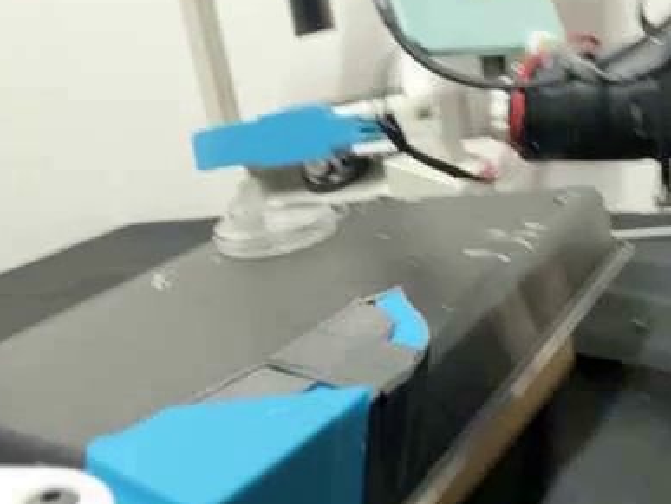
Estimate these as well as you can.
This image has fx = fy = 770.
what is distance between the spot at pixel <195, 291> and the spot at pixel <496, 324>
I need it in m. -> 0.185 m
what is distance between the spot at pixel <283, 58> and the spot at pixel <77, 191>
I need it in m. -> 0.484 m
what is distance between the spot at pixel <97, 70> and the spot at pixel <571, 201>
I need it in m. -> 0.992 m
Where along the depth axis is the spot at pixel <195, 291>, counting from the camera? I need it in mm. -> 466 mm
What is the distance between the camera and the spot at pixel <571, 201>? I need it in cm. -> 50.1 cm
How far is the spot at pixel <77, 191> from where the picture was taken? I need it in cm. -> 133.8 cm
